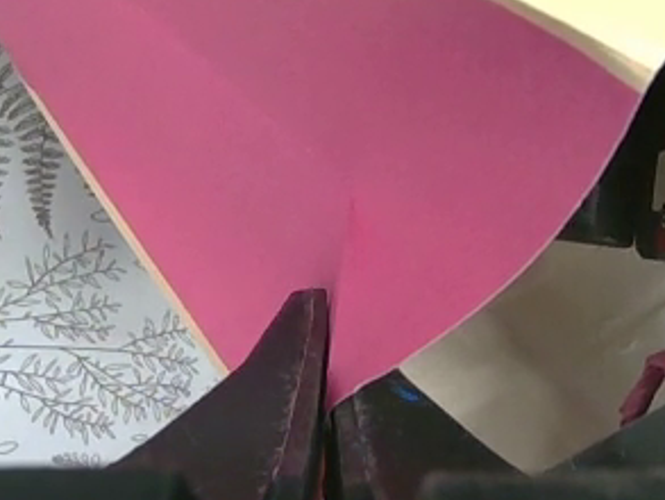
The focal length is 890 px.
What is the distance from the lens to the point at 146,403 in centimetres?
33.7

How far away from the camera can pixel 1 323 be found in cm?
31.7

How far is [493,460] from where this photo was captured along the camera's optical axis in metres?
0.082

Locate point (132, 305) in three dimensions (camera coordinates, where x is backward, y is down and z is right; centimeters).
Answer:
(-33.2, 2.0, -7.4)

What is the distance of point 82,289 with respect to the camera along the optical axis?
32.6 centimetres

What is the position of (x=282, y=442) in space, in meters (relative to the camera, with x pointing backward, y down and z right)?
(-0.087, 0.018, -0.005)

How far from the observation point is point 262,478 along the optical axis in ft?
0.251

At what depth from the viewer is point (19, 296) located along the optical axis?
0.318m

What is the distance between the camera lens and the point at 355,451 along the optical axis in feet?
0.280

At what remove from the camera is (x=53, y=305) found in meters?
0.323

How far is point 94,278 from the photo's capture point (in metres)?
0.327

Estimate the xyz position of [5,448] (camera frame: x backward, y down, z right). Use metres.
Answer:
(-0.322, 0.071, -0.117)
